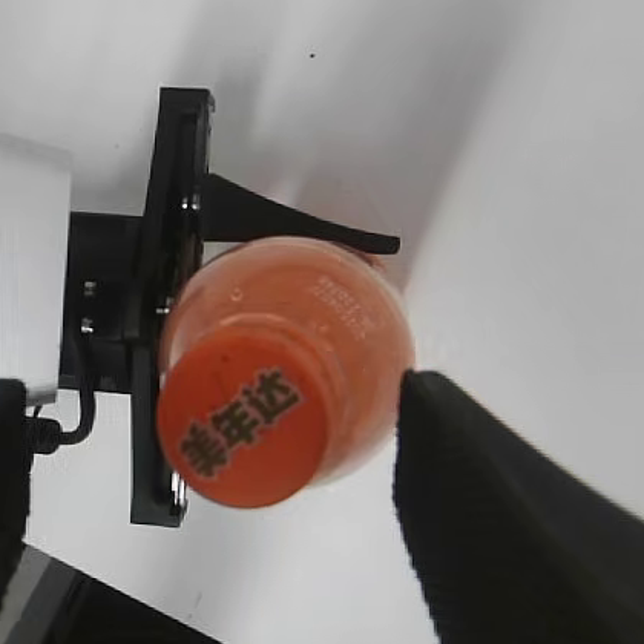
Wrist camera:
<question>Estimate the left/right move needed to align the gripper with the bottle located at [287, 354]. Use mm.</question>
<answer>Right 12 millimetres</answer>
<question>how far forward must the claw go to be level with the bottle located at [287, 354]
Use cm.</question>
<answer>0.6 centimetres</answer>
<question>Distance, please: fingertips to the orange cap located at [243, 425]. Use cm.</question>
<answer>0.5 centimetres</answer>
